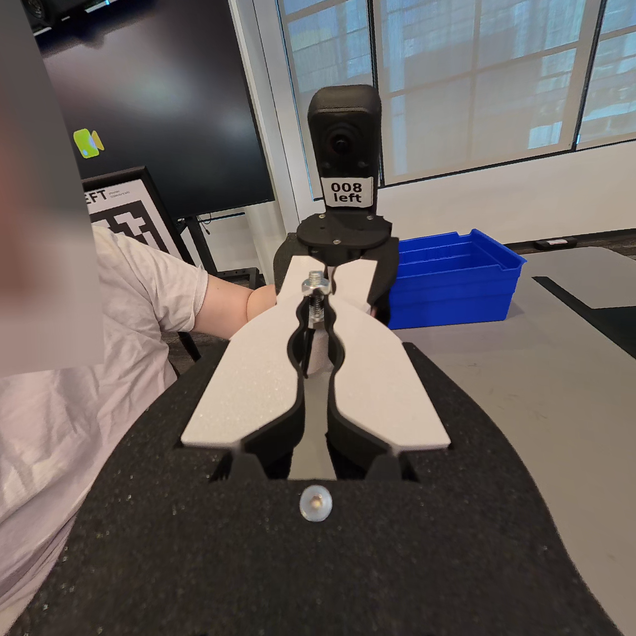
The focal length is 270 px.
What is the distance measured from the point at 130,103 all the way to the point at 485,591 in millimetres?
2053

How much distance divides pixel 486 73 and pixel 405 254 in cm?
260.2

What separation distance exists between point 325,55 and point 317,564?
3.142 meters

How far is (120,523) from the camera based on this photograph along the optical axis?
49mm

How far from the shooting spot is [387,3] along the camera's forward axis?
6.636ft

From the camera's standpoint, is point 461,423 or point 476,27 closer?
point 461,423

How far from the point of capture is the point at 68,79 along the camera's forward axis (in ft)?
4.511

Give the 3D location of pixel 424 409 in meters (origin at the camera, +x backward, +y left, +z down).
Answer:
(-0.071, -0.028, 0.024)

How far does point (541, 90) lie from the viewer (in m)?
2.095

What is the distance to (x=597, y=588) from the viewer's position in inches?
6.77

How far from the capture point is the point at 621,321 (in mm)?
377

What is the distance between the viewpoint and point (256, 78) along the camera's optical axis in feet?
6.912

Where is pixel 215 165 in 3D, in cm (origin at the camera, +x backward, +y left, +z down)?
(-150.3, 57.9, -85.7)

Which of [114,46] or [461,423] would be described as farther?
[114,46]

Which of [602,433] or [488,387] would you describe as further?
[488,387]

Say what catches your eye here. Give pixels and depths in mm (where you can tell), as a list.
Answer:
- nut (316, 286): 133 mm
- bolt (315, 311)

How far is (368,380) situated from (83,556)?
0.068m

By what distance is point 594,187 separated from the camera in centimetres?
226.9
